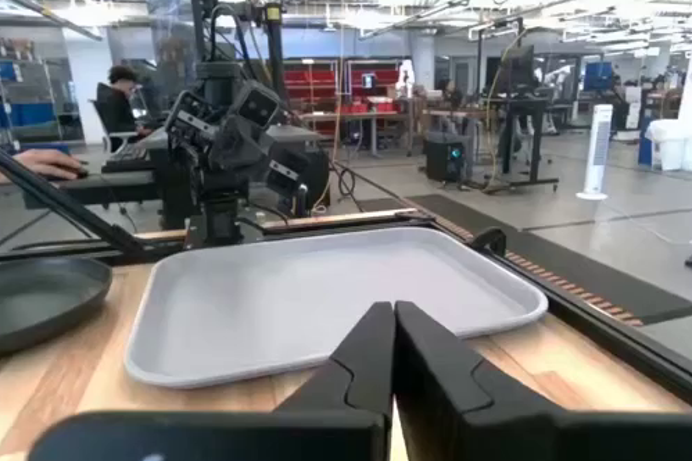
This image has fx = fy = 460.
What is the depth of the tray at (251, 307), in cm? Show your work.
Real span ~ 44.1 cm
Edge pixels: (134, 328), (508, 271)
Apparent span = sqrt((508 - 134)**2 + (328 - 271)**2) = 378 px
Depth = focal length * real span / apparent span = 460 * 44.1 / 378 = 53.7 cm
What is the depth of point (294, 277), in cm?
64.2
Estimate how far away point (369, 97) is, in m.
5.52
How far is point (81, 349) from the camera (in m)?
0.47
